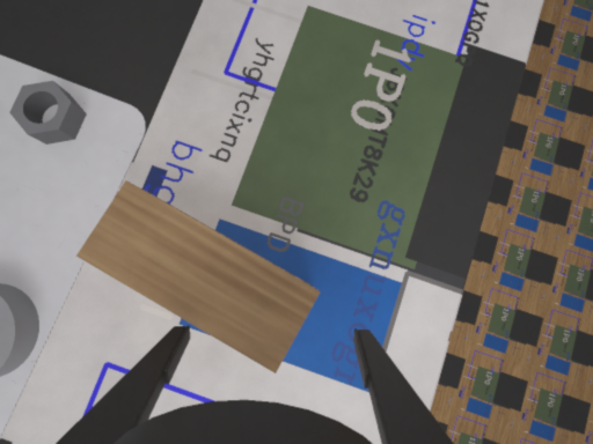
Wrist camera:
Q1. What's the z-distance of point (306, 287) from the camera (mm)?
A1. I'd estimate 158 mm.

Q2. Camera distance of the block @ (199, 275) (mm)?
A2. 158 mm or so.

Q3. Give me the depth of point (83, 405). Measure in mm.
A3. Somewhere near 207 mm.

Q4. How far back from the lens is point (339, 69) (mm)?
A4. It's roughly 239 mm from the lens.

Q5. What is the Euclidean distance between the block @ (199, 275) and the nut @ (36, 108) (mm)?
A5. Somewhere around 168 mm.

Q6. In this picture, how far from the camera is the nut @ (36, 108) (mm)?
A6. It's roughly 222 mm from the lens.

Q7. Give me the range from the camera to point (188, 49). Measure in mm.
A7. 239 mm.

